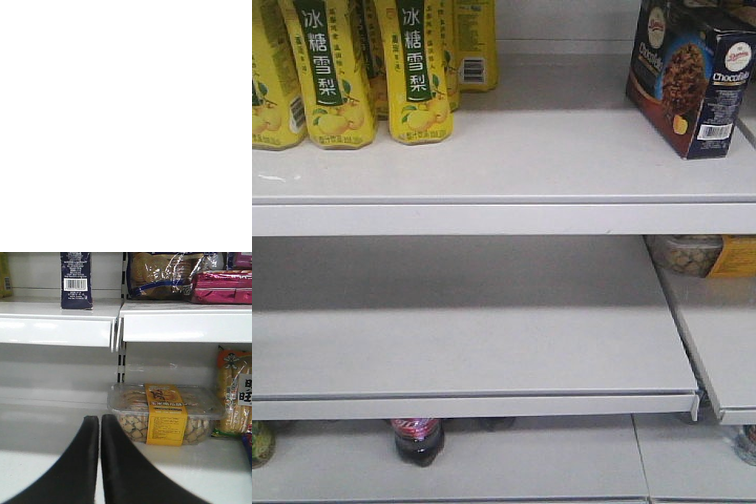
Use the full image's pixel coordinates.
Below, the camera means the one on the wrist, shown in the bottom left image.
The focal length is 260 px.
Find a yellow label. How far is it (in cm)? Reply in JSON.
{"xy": [164, 415], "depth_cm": 51.4}
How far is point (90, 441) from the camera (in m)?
0.09
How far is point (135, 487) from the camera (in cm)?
6.5
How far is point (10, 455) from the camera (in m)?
0.54
